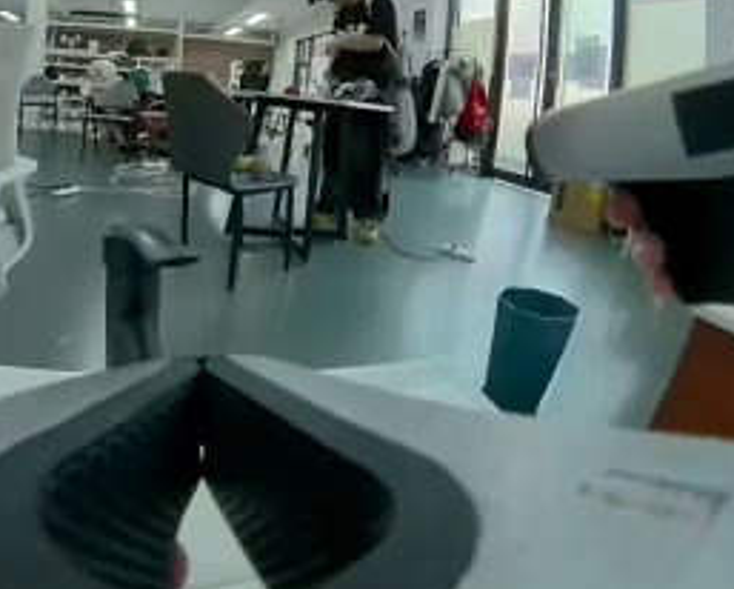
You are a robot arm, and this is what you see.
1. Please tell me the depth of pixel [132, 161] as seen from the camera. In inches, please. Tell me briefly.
Relative to the camera, pixel [132, 161] sits at a depth of 129.8 in.
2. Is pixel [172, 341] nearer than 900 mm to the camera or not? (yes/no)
No
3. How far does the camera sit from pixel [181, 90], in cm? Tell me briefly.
In camera coordinates, pixel [181, 90] has a depth of 125.3 cm.
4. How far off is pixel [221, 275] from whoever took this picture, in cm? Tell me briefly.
In camera coordinates, pixel [221, 275] has a depth of 172.6 cm.
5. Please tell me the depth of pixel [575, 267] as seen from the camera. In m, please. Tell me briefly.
From where the picture was taken, pixel [575, 267] is about 2.612 m away.
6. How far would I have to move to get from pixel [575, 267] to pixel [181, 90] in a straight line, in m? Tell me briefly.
The estimated distance from pixel [181, 90] to pixel [575, 267] is 2.320 m.
